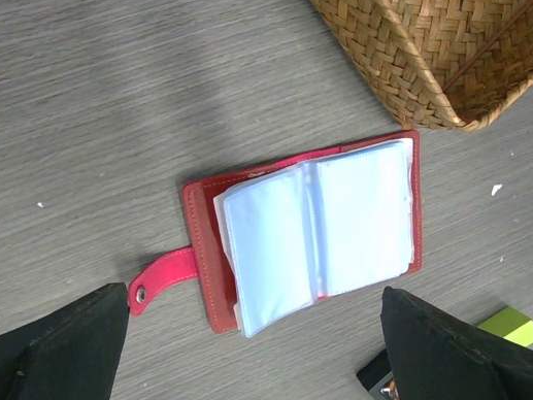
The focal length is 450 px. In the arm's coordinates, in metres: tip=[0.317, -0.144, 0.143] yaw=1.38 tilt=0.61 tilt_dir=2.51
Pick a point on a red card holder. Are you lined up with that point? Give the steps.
Red card holder: at (198, 261)
Going straight down, the gripper lands at: (194, 202)
Offset right in the image ≈ 0.001 m
Offset up in the image ≈ -0.037 m
Image right, in the arm's axes = (cos(yaw), sin(yaw)) = (cos(1.38), sin(1.38)) = (0.190, 0.982)
Image up, in the arm's axes = (-sin(yaw), cos(yaw)) = (-0.982, 0.190)
Move = offset right * image right + offset up * image up = 0.001 * (0.190, 0.982) + (-0.037) * (-0.982, 0.190) = (0.037, -0.006) m
Goal = tip + move = (0.317, -0.144) + (0.037, -0.006) = (0.354, -0.150) m
Distance to move = sqrt(0.037^2 + (-0.006)^2) = 0.037 m
Lined up (within 0.02 m)? 0.037 >= 0.02, so no
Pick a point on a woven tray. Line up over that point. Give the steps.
Woven tray: at (451, 48)
Going straight down, the gripper lands at: (194, 202)
Offset right in the image ≈ 0.165 m
Offset up in the image ≈ 0.088 m
Image right, in the arm's axes = (cos(yaw), sin(yaw)) = (cos(1.38), sin(1.38)) = (0.190, 0.982)
Image up, in the arm's axes = (-sin(yaw), cos(yaw)) = (-0.982, 0.190)
Move = offset right * image right + offset up * image up = 0.165 * (0.190, 0.982) + 0.088 * (-0.982, 0.190) = (-0.055, 0.179) m
Goal = tip + move = (0.317, -0.144) + (-0.055, 0.179) = (0.262, 0.035) m
Distance to move = sqrt((-0.055)^2 + 0.179^2) = 0.187 m
Lined up already (within 0.02 m)? 0.187 >= 0.02, so no
